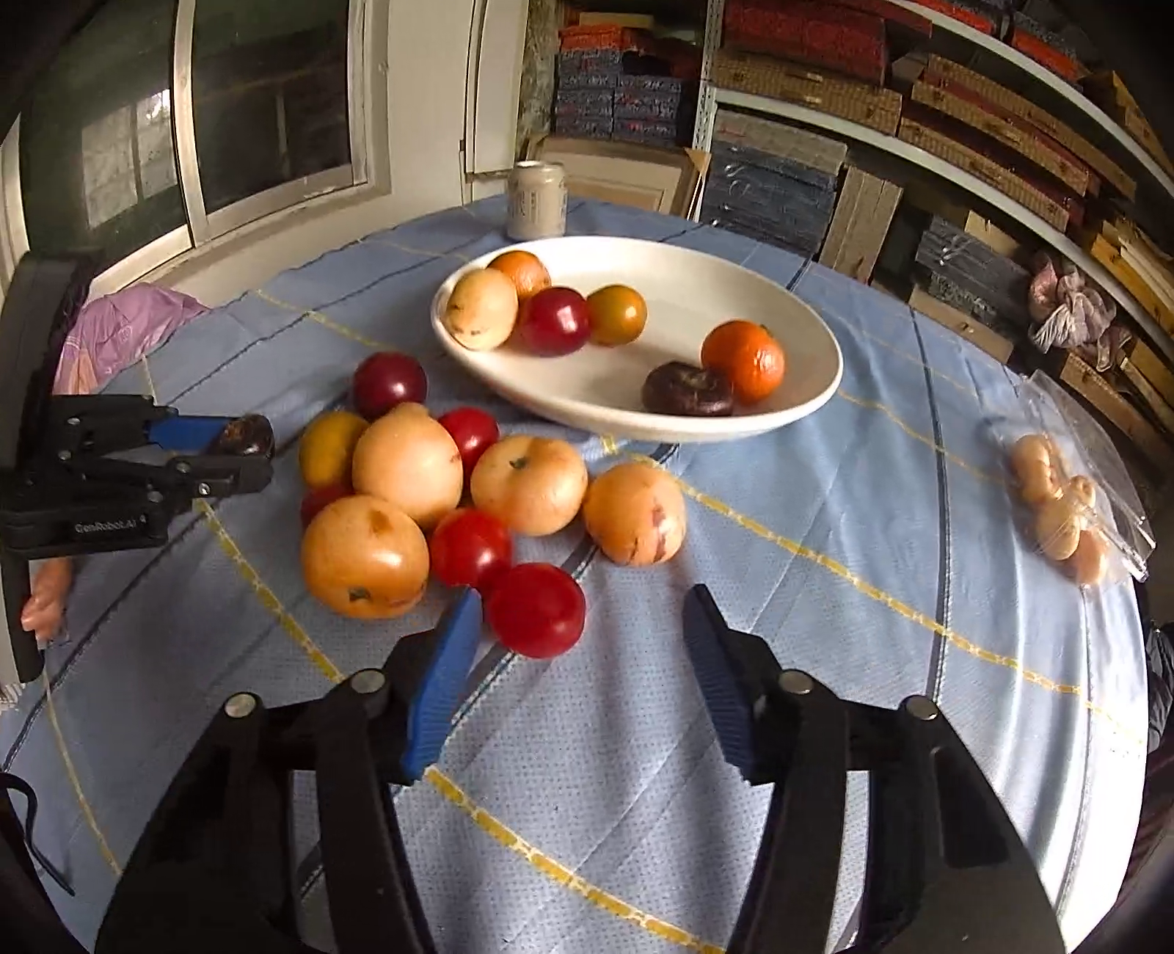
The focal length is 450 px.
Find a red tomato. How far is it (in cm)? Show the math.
Pixel: (536, 610)
Endpoints: (534, 563), (534, 658)
Apparent size = 658 − 563 = 95 px
Actual size ≈ 3.0 cm
Depth = focal length × actual size ÷ apparent size = 450 × 3.0 ÷ 95 = 14.2 cm
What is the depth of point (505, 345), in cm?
25.4
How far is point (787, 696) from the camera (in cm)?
6.8
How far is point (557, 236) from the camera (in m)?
0.439
